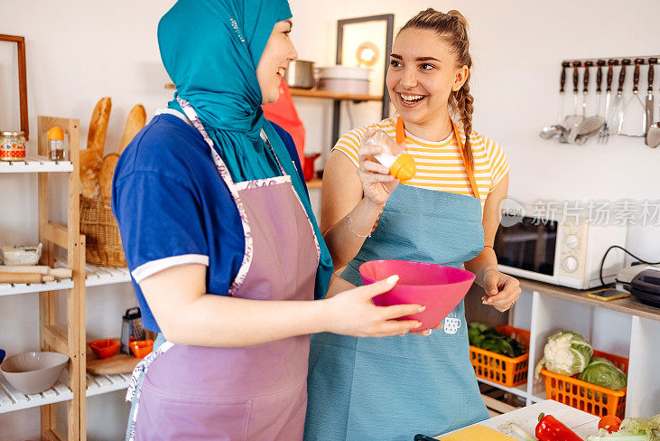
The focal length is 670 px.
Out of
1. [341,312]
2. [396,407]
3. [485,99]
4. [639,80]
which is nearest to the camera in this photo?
[341,312]

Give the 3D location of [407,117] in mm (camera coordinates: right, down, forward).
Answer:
(190, -251, 1643)

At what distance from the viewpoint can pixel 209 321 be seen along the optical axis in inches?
38.6

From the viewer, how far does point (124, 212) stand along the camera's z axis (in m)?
1.01

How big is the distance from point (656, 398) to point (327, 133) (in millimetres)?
1978

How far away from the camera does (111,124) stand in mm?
2795

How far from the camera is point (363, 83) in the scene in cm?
331

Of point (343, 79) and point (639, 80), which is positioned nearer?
point (639, 80)

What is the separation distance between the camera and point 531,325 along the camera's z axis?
2.89 meters

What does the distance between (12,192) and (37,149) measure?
188mm

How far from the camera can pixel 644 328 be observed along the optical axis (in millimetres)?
2404

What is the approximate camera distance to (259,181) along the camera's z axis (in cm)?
116

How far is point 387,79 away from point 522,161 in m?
1.61

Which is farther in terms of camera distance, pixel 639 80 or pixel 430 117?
pixel 639 80

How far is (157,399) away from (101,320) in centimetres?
189

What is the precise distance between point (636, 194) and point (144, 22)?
2155mm

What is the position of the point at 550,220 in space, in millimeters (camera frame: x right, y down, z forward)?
(882, -2, 2686)

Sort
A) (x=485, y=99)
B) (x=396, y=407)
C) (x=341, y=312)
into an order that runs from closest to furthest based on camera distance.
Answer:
(x=341, y=312) < (x=396, y=407) < (x=485, y=99)

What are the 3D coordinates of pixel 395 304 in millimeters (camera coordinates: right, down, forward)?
(102, 133, 1059)

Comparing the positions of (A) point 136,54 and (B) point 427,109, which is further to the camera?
(A) point 136,54

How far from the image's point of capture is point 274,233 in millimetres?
1163

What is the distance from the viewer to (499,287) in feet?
5.41

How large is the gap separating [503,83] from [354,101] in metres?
0.81
